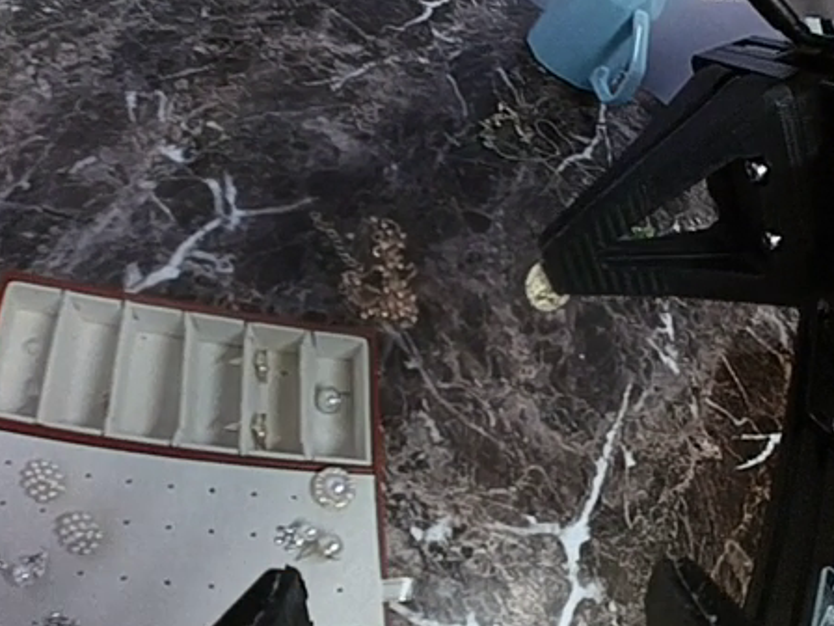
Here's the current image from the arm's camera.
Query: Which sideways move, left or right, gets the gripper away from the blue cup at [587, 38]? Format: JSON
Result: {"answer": "left"}
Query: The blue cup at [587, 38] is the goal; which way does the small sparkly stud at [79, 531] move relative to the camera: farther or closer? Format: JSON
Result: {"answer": "farther"}
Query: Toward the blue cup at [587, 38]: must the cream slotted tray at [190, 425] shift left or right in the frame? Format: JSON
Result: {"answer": "right"}
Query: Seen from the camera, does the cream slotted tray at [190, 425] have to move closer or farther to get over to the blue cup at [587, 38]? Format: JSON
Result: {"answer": "farther"}
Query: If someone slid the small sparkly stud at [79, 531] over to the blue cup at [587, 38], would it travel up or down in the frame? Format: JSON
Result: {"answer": "up"}
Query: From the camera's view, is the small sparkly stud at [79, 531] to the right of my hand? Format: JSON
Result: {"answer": false}
